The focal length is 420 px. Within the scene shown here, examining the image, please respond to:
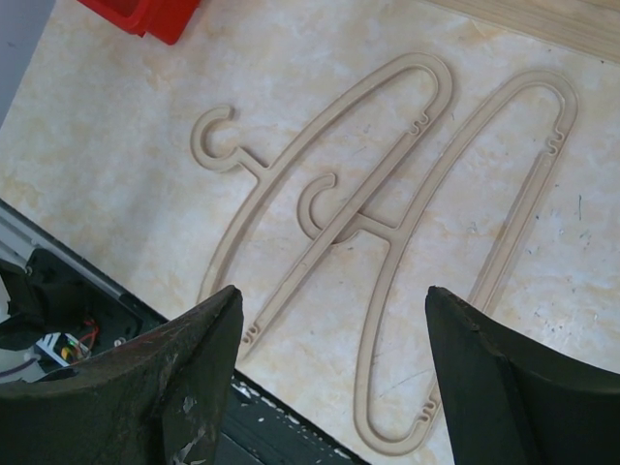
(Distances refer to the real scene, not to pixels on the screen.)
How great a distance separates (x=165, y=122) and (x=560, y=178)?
0.461 meters

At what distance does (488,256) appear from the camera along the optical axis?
40.1 cm

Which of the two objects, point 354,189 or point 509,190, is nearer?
point 509,190

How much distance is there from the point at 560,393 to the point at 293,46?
49.8 cm

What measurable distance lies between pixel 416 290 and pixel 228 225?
22.9 cm

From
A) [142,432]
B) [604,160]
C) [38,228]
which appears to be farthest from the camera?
[38,228]

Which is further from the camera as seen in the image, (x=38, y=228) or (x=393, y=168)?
(x=38, y=228)

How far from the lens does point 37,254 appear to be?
0.599 metres

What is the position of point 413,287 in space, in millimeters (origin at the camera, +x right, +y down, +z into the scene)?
(107, 57, 426)

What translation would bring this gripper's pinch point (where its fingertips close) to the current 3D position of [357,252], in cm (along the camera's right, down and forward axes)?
(4.2, 0.0, 30.0)

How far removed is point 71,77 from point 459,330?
0.665 meters

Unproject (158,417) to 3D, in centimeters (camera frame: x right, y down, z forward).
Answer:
(-2.9, 3.6, 8.3)

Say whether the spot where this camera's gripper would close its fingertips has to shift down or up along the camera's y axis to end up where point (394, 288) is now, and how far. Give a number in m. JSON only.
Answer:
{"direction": "down", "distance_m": 0.037}

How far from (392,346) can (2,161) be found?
2.009 ft

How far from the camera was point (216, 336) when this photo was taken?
0.119m

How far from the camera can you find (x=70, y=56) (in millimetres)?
608

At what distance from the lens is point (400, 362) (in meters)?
0.426

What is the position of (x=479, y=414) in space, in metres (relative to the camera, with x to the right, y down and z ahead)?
(0.039, 0.041, 0.092)

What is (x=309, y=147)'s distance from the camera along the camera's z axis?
475mm

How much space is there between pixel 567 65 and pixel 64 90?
631mm

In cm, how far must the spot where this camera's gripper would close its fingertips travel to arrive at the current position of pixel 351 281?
30.5

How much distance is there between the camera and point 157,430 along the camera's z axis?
82mm

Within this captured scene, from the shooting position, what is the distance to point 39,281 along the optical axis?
58.3 cm

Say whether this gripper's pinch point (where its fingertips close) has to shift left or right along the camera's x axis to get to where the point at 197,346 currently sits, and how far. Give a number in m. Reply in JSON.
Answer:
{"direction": "left", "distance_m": 0.037}

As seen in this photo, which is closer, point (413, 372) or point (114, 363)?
point (114, 363)

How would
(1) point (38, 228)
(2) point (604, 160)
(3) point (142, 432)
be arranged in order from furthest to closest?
(1) point (38, 228) → (2) point (604, 160) → (3) point (142, 432)

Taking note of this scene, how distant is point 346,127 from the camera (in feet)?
1.512
